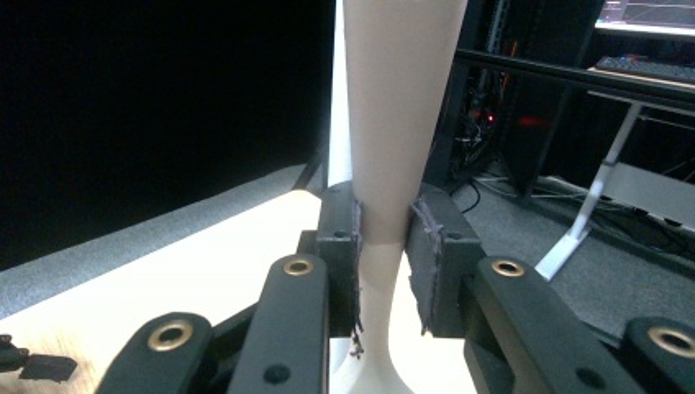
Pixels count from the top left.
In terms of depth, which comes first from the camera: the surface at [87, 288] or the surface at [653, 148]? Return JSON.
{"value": "surface at [87, 288]"}
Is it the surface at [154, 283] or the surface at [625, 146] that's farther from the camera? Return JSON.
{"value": "surface at [625, 146]"}
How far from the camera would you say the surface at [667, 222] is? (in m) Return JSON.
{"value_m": 1.55}
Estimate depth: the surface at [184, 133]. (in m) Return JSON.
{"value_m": 1.39}
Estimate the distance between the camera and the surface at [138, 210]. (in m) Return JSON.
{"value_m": 1.41}
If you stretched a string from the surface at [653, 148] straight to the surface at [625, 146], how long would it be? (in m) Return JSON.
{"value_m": 0.38}
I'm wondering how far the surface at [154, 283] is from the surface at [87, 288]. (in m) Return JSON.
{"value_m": 0.09}
